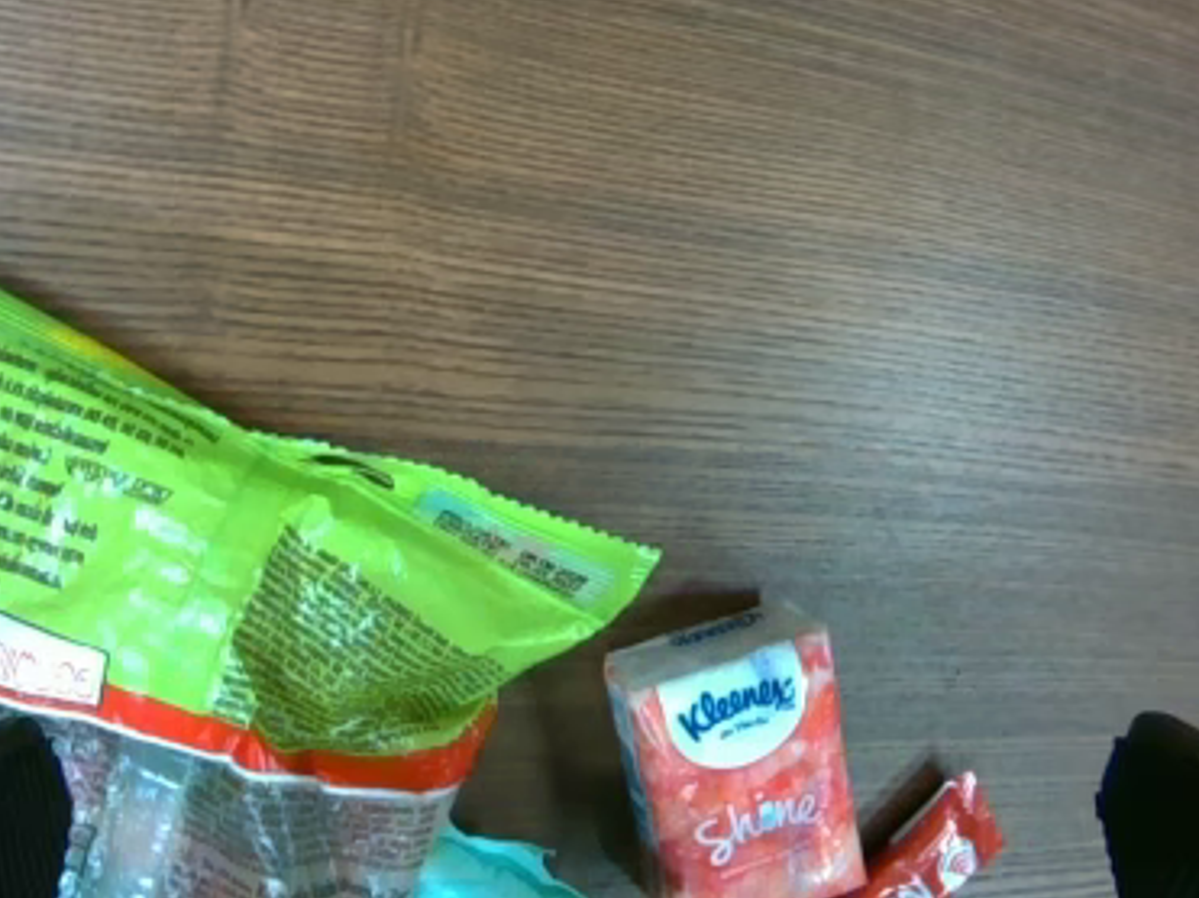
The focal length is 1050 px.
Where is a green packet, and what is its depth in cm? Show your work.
Location: (189, 579)
Edge pixels: (147, 737), (270, 435)
Span in the image = √((270 − 147)² + (737 − 435)²) = 326 px
True span ≈ 5.7 cm
Distance = focal length × true span / span in the image = 1050 × 5.7 / 326 = 18.4 cm
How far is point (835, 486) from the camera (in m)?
0.283
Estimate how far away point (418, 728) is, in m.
0.207
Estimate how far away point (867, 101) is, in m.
0.273
